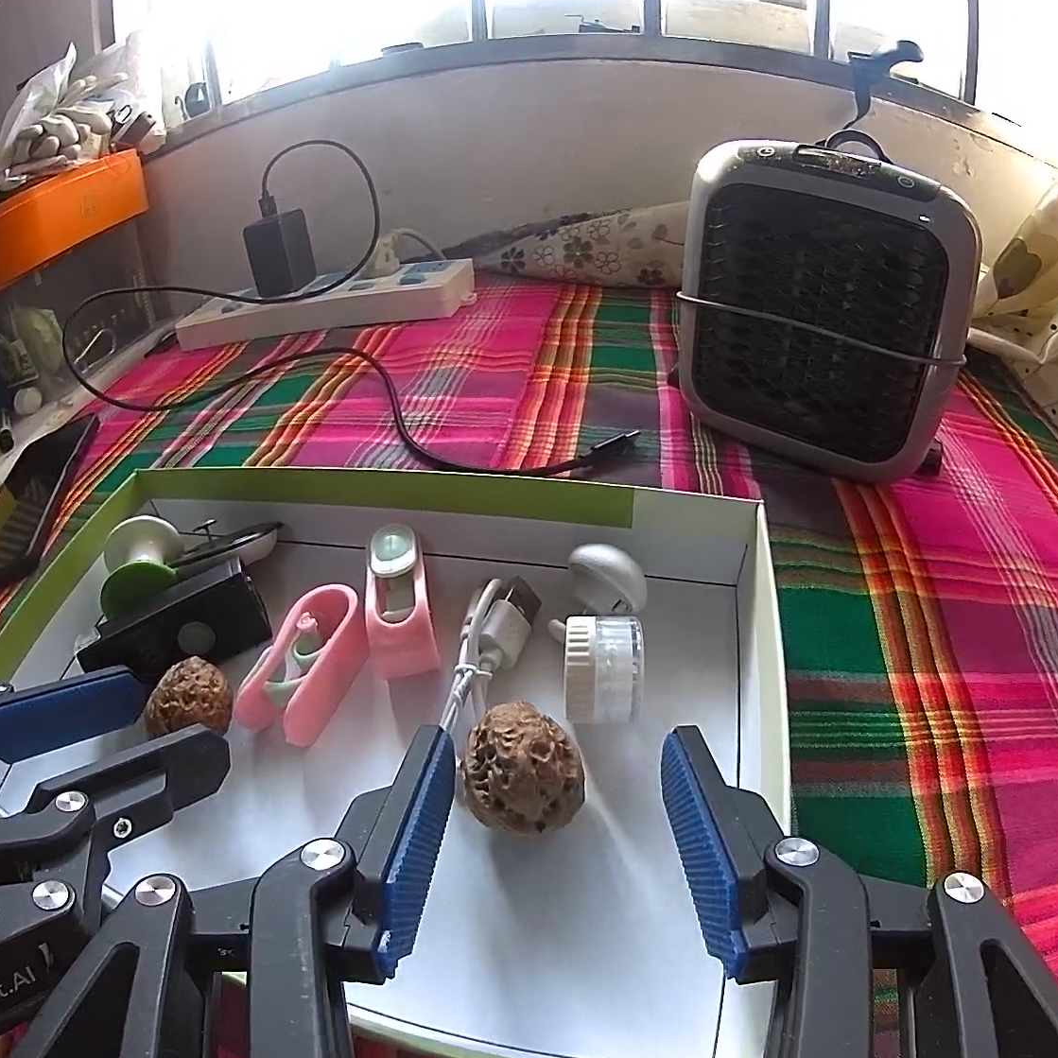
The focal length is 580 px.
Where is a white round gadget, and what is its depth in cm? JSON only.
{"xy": [601, 650], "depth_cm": 13.6}
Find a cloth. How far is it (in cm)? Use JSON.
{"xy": [1006, 702], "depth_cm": 14.7}
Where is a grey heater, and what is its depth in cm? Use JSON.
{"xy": [827, 270], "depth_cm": 17.0}
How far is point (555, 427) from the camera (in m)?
0.257
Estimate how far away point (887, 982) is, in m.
0.099
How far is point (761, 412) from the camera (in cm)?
22.0
